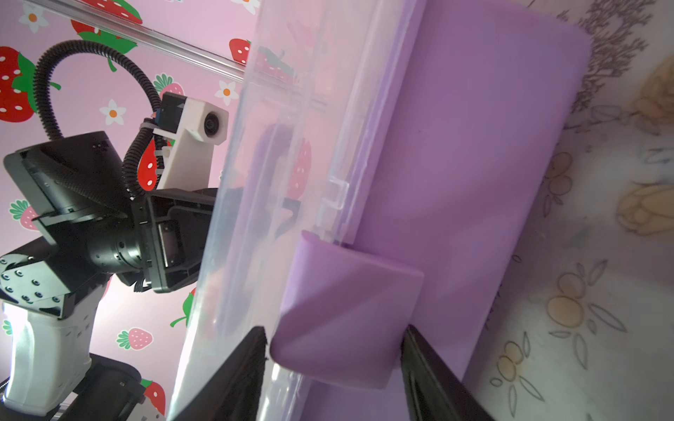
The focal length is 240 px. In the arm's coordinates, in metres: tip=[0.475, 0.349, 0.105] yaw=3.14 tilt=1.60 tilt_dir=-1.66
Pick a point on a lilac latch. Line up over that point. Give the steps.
Lilac latch: pixel (347, 309)
Where the gripper would land: (508, 390)
Offset right in the picture ≈ 0.021 m, ignoring height (the point only appears left of the landing spot because of the viewpoint)
Offset up in the picture ≈ -0.005 m, ignoring height (the point only appears above the landing spot because of the viewpoint)
Picture right, in the arm's axes = (cos(yaw), sin(yaw)) = (cos(3.14), sin(3.14)) = (-1.000, 0.002)
Picture up, in the arm's axes = (-sin(yaw), cos(yaw)) = (-0.002, -1.000)
Move = offset right · picture right + offset up · picture up = 0.021 · (-1.000, 0.002) + (-0.005) · (-0.002, -1.000) = (-0.021, 0.005) m
New position = tip + move = (0.475, 0.349) + (-0.021, 0.005) = (0.454, 0.354) m
Distance to move = √((-0.021)² + 0.005²) = 0.022 m
Lined up already (within 0.02 m)? 0.022 ≥ 0.02, so no
